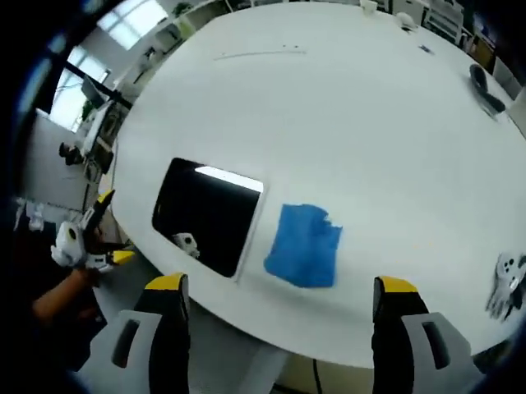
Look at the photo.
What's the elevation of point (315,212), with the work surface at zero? 2.4 cm
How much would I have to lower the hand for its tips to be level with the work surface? 10.3 cm
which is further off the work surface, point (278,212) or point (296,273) Point (296,273)
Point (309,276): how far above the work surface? 1.9 cm
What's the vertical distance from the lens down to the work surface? 23.7 cm
